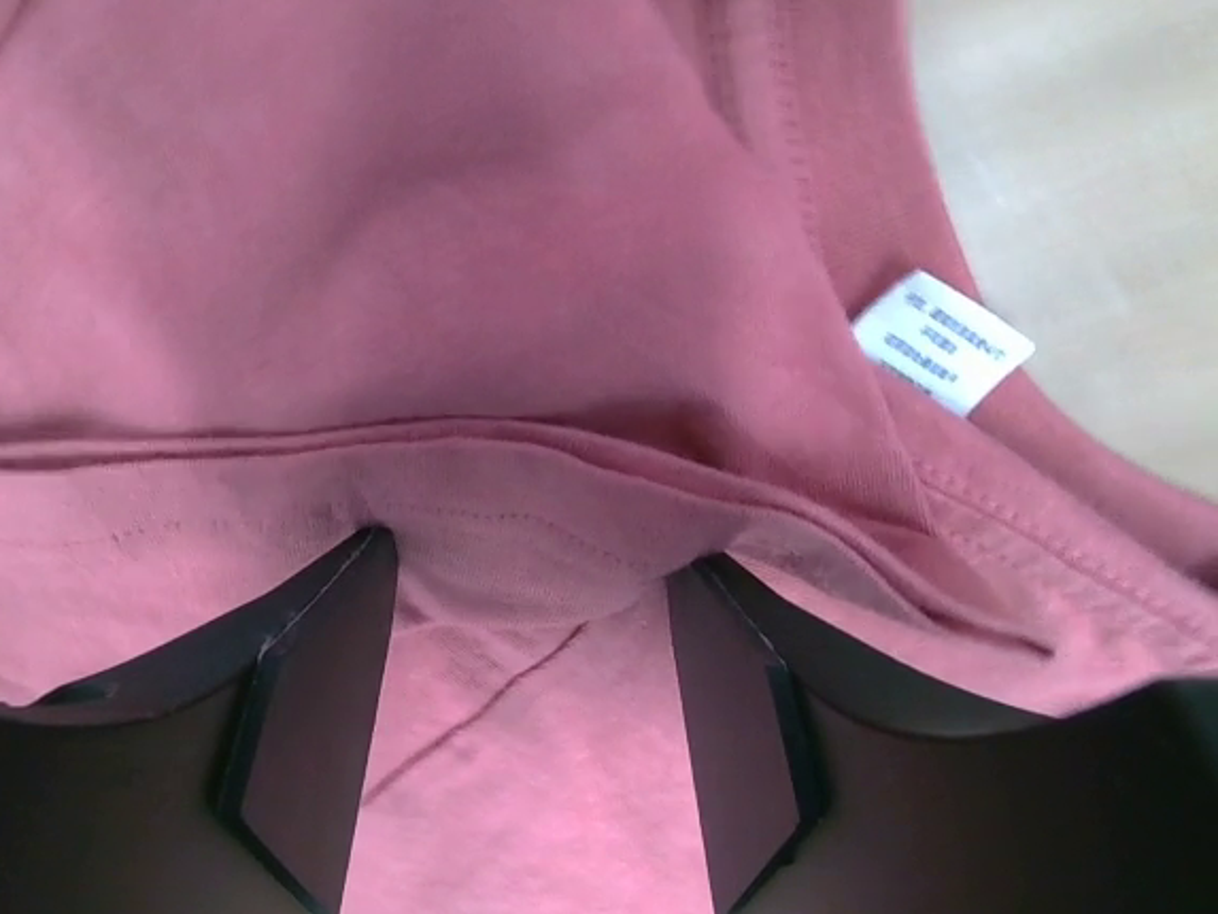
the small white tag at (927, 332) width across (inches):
0.6
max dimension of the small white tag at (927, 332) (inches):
1.0
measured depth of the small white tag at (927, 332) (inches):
5.3
